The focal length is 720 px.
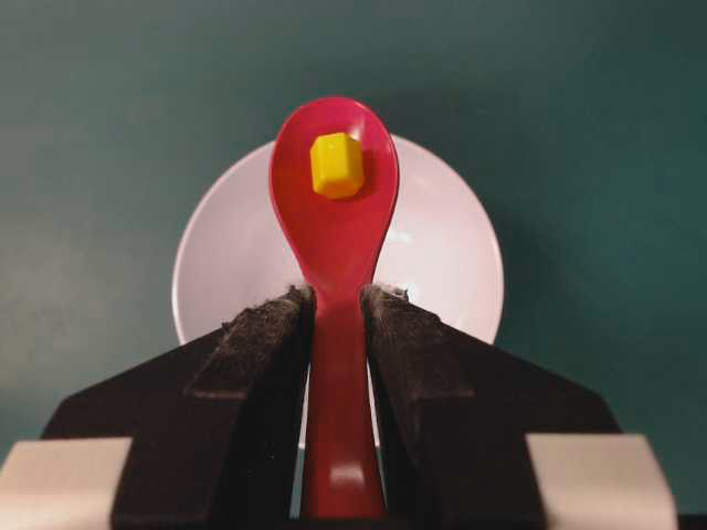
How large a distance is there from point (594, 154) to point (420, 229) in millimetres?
114

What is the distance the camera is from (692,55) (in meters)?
0.42

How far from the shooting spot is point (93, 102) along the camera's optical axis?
1.465 ft

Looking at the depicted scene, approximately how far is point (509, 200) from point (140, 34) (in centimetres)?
25.4

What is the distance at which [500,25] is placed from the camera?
0.44m

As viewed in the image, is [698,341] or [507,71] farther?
[507,71]

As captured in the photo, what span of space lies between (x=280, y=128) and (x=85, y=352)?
17.2 centimetres

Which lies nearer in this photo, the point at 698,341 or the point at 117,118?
the point at 698,341

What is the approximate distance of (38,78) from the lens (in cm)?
45.5

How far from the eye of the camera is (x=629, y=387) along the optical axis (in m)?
0.38

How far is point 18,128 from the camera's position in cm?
44.6

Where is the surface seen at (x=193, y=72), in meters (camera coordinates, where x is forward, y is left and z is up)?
(0.446, 0.096, 0.126)

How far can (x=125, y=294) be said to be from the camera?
1.352ft

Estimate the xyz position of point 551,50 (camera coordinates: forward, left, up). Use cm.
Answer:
(42.9, -12.1, 13.5)

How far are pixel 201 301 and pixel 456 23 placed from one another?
0.23 metres

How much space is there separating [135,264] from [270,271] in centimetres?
8.7

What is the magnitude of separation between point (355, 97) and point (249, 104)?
65mm

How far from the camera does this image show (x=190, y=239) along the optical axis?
1.110 ft

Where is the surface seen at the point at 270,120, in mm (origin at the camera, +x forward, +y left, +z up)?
(432, 48, 93)

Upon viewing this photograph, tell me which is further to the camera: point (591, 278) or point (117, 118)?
point (117, 118)

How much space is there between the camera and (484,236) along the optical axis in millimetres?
341
